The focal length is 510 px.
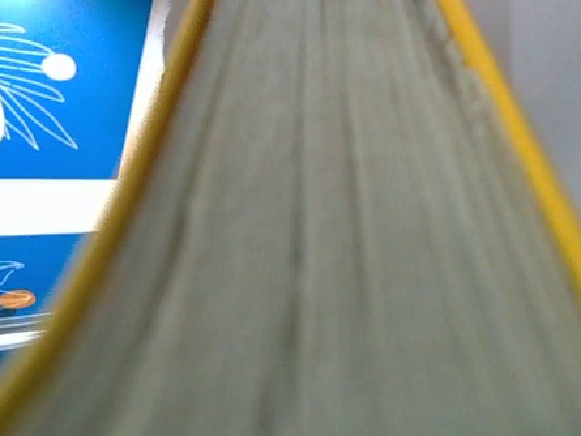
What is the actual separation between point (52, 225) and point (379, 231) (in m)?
0.721

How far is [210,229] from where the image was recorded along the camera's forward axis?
15.7cm

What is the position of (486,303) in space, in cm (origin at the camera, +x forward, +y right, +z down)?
(15.6, 5.9, 2.6)

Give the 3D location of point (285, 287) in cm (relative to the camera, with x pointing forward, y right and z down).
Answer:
(14.6, -0.1, 2.0)

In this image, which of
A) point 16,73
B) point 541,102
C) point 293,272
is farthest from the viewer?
point 16,73

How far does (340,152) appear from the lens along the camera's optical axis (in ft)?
0.554

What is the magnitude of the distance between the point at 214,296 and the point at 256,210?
0.098 feet

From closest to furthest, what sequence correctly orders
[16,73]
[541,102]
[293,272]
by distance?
[293,272]
[541,102]
[16,73]

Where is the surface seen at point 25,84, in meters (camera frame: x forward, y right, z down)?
(0.571, -0.300, -0.152)

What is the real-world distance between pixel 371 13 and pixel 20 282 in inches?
32.69

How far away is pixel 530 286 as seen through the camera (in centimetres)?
16.6

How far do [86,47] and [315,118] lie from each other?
476 millimetres

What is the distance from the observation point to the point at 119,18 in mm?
544

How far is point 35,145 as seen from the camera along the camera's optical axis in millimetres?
643

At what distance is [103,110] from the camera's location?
2.075ft

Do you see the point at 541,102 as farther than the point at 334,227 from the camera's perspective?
Yes

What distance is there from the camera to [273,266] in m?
0.149

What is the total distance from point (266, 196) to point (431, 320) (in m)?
0.061

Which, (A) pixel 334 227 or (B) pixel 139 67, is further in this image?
(B) pixel 139 67

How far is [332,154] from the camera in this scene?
16.8 centimetres

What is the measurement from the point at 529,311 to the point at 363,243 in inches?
2.27

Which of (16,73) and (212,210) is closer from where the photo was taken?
(212,210)

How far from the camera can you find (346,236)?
155 mm
